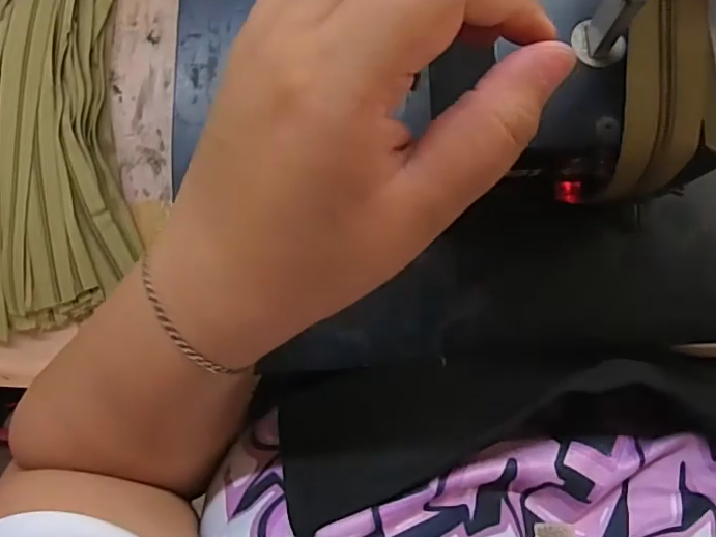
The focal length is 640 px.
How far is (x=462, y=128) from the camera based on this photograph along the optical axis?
162 millimetres

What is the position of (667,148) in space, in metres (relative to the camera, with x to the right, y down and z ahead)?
(0.116, -0.046, 0.219)

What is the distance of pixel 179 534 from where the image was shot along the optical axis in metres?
0.249

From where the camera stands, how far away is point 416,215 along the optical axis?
0.550ft

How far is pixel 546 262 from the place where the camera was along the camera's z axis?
1.213ft

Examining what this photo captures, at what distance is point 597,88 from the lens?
0.227 m

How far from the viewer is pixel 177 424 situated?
0.763 feet

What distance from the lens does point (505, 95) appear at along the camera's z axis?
15.9cm

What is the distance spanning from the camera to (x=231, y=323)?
7.37 inches

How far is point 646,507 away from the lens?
0.210 meters
